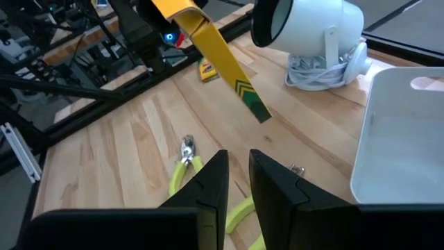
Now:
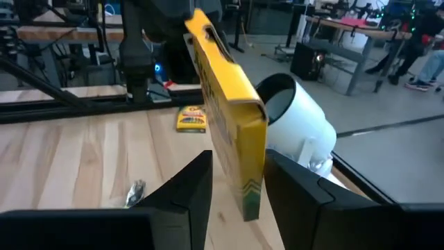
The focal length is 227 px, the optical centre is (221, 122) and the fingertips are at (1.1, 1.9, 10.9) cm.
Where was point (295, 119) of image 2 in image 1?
[300, 15]
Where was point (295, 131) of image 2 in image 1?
[308, 28]
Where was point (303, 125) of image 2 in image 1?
[312, 17]
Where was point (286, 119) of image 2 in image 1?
[292, 22]
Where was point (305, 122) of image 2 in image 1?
[313, 13]
